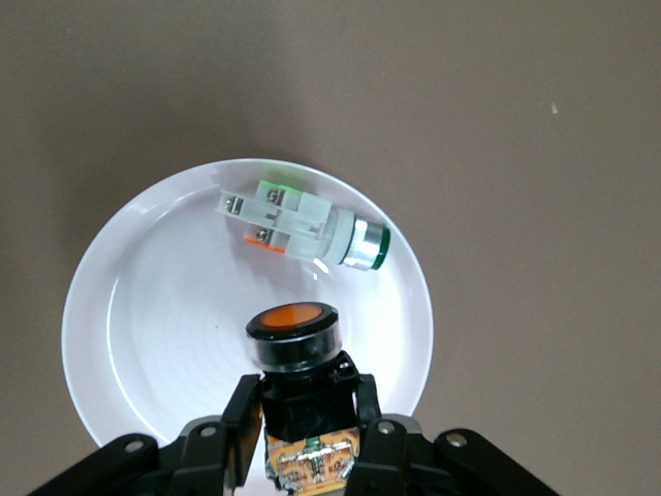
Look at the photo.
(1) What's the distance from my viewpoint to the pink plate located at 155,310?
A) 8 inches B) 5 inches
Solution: A)
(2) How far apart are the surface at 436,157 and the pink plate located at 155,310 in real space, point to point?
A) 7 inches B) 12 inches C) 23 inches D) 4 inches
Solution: A)
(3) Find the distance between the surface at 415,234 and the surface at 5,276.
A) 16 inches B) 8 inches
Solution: B)
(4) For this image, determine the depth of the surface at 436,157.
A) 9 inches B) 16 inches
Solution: A)
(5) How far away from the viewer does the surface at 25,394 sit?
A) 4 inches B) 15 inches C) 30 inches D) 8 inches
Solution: D)
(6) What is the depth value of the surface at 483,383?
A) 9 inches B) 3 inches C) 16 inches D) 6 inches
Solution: A)
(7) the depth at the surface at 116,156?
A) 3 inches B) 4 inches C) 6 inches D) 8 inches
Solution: D)
